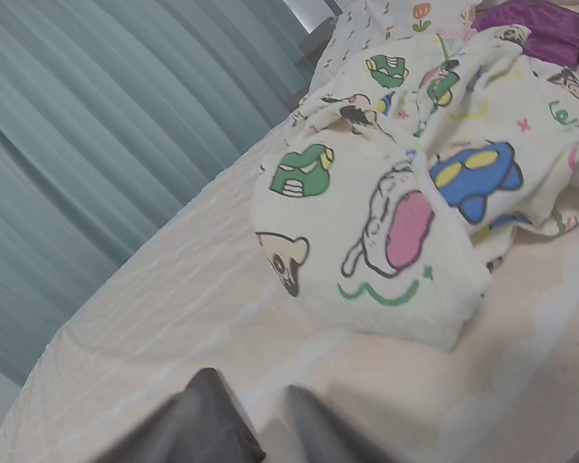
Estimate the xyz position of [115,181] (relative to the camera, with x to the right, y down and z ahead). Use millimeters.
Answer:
(-870, -280, 1066)

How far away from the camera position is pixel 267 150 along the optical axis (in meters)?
0.644

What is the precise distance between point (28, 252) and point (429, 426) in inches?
69.80

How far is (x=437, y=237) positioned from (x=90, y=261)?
156.1 cm

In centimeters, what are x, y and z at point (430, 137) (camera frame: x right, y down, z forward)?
(6.7, -4.4, 11.0)

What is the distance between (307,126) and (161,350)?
256 millimetres

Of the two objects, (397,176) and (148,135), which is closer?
(397,176)

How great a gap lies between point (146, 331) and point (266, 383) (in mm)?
222

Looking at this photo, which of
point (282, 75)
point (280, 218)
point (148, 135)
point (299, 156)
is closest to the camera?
point (280, 218)

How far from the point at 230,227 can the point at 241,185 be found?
191mm

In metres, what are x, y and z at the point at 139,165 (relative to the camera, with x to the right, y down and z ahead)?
(-0.738, -0.355, 1.095)

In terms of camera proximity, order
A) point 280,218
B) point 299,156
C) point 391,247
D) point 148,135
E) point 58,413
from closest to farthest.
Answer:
1. point 391,247
2. point 280,218
3. point 299,156
4. point 58,413
5. point 148,135

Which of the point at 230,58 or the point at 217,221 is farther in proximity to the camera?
the point at 230,58

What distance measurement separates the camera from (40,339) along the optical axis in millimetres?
1091

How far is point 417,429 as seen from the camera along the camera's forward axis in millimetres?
73

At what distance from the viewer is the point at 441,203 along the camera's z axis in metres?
0.083

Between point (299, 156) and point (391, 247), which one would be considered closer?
point (391, 247)

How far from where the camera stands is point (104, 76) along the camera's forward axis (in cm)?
89.5

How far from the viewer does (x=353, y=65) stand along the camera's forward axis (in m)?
0.238

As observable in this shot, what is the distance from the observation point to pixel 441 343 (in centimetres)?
8.2

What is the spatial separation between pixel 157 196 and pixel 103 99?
57.0 centimetres

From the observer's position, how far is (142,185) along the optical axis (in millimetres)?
1126

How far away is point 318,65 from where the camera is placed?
0.845 meters
